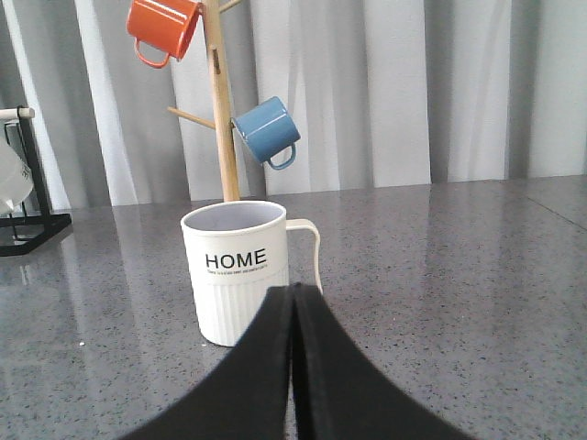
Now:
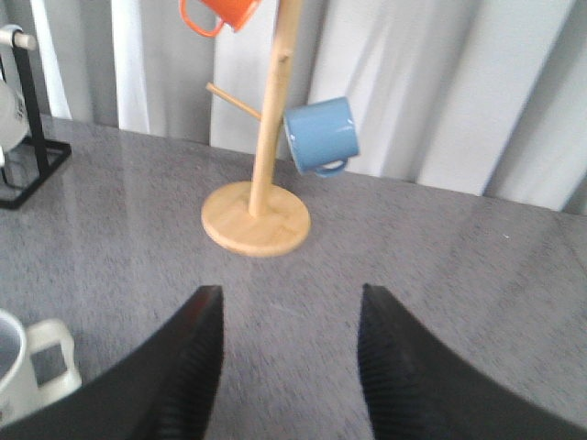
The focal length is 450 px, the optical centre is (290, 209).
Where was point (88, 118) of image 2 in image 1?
[85, 205]
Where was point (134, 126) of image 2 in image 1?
[123, 198]
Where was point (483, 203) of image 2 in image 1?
[437, 189]
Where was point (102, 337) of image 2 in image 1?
[104, 300]
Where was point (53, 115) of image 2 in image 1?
[54, 208]
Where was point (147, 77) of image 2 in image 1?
[129, 153]
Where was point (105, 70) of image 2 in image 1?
[94, 159]
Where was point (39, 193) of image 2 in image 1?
[44, 242]
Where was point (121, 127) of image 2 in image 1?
[113, 204]
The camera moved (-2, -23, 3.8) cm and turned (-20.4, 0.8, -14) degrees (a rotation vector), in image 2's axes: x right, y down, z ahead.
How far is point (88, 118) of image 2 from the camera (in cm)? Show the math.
In image 1: (85, 205)
Lens distortion: small
Corrected for the turn = (85, 205) rotated by (20.4, -0.8, 14) degrees = (87, -20)
Parallax in y = -20 - 118 = -138 px
Pixels from centre = -20 - 209 = -229 px
Depth = (focal length * move down - pixels from centre * move ahead) / parallax = (450 * (-23) - (-229) * 3.8) / (-138) = (-10350 - (-870.2)) / (-138) = -9479.8 / (-138) = 68.7 cm
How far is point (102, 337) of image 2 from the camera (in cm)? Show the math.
In image 1: (104, 300)
Lens distortion: small
Corrected for the turn = (104, 300) rotated by (20.4, -0.8, 14) degrees = (98, 90)
Parallax in y = 90 - 337 = -247 px
Pixels from centre = 90 - 209 = -119 px
Depth = (focal length * move down - pixels from centre * move ahead) / parallax = (450 * (-23) - (-119) * 3.8) / (-247) = (-10350 - (-452.2)) / (-247) = -9897.8 / (-247) = 40.1 cm
